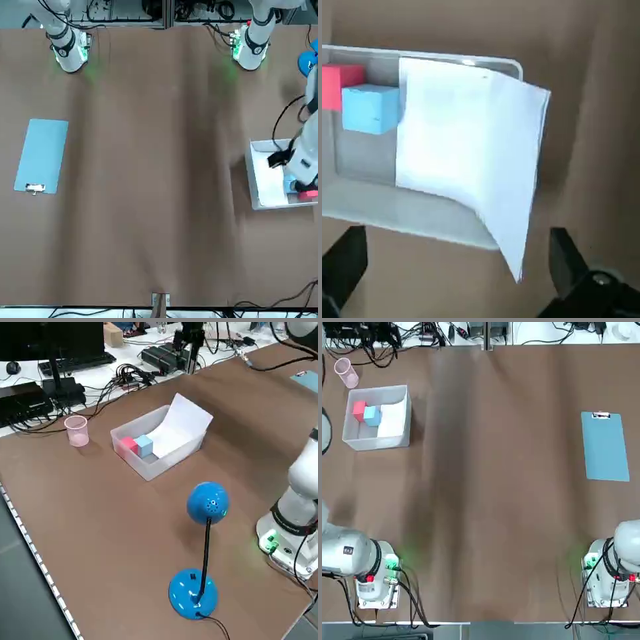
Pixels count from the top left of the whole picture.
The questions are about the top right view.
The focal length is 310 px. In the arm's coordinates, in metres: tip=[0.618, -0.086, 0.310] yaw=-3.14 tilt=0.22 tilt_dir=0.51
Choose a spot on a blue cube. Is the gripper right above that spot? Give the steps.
Blue cube: pixel (370, 108)
Where the gripper would land: (507, 132)
Error right in the image: about -0.193 m
Error up in the image: about 0.018 m
Image right, in the arm's axes = (cos(yaw), sin(yaw)) = (cos(-3.14), sin(-3.14)) = (-1.000, -0.002)
Image up, in the arm's axes = (-sin(yaw), cos(yaw)) = (0.002, -1.000)
Move = error right * image right + error up * image up = -0.193 * (-1.000, -0.002) + 0.018 * (0.002, -1.000) = (0.193, -0.018) m
New position = tip + move = (0.618, -0.086) + (0.193, -0.018) = (0.811, -0.104) m
Distance to move = sqrt(0.193^2 + (-0.018)^2) = 0.194 m
Lined up (within 0.02 m)? 0.194 >= 0.02, so no
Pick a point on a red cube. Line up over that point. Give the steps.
Red cube: pixel (331, 85)
Where the gripper would land: (507, 132)
Error right in the image: about -0.250 m
Error up in the image: about 0.048 m
Image right, in the arm's axes = (cos(yaw), sin(yaw)) = (cos(-3.14), sin(-3.14)) = (-1.000, -0.002)
Image up, in the arm's axes = (-sin(yaw), cos(yaw)) = (0.002, -1.000)
Move = error right * image right + error up * image up = -0.250 * (-1.000, -0.002) + 0.048 * (0.002, -1.000) = (0.250, -0.048) m
New position = tip + move = (0.618, -0.086) + (0.250, -0.048) = (0.868, -0.134) m
Distance to move = sqrt(0.250^2 + (-0.048)^2) = 0.255 m
Lined up before the move (within 0.02 m)? 0.255 >= 0.02, so no
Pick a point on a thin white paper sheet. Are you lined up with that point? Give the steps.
Thin white paper sheet: pixel (451, 134)
Where the gripper would land: (507, 132)
Error right in the image: about -0.095 m
Error up in the image: about -0.029 m
Image right, in the arm's axes = (cos(yaw), sin(yaw)) = (cos(-3.14), sin(-3.14)) = (-1.000, -0.002)
Image up, in the arm's axes = (-sin(yaw), cos(yaw)) = (0.002, -1.000)
Move = error right * image right + error up * image up = -0.095 * (-1.000, -0.002) + (-0.029) * (0.002, -1.000) = (0.095, 0.029) m
New position = tip + move = (0.618, -0.086) + (0.095, 0.029) = (0.713, -0.057) m
Distance to move = sqrt(0.095^2 + 0.029^2) = 0.099 m
Lined up (within 0.02 m)? 0.099 >= 0.02, so no
